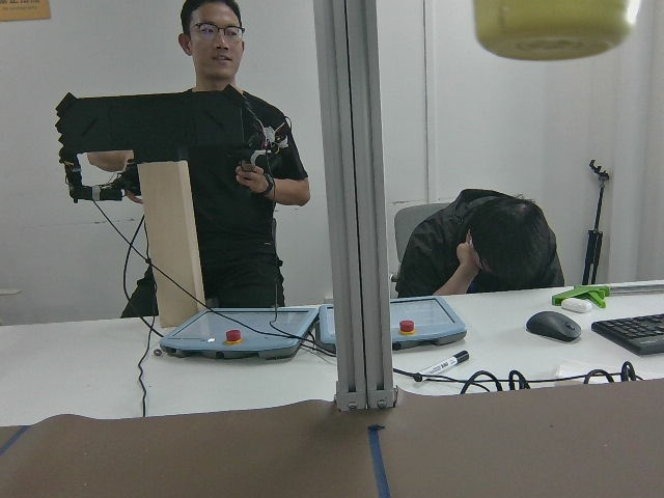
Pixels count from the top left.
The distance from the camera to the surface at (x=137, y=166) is 114.7 centimetres.
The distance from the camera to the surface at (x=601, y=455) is 44.8 centimetres.
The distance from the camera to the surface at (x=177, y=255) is 114.1 centimetres.
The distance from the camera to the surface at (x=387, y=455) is 46.9 centimetres.
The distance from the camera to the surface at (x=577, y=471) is 43.0 centimetres.
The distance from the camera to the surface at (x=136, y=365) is 96.0 centimetres.
